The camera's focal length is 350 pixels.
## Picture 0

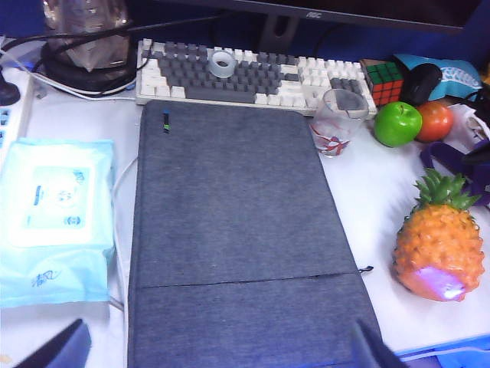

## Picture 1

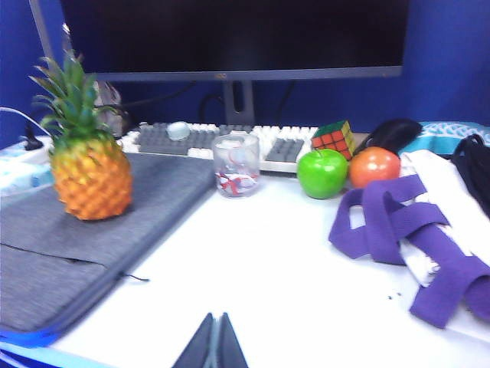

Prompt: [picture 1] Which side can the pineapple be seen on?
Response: left

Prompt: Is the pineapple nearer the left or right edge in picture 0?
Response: right

